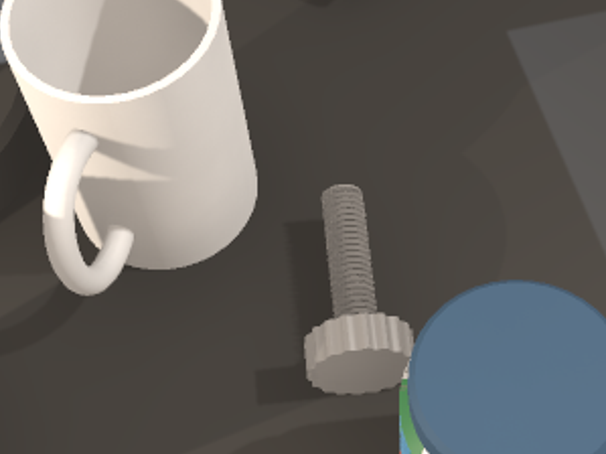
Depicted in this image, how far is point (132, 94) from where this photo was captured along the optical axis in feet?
1.350

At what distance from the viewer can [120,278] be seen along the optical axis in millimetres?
502

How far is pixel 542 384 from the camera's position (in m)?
0.358

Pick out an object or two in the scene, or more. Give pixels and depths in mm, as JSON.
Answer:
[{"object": "bolt", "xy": [357, 331], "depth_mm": 441}, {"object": "mug", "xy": [140, 142], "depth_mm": 430}]

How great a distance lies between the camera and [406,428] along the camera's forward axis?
0.375 meters

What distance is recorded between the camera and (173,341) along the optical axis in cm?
48.7
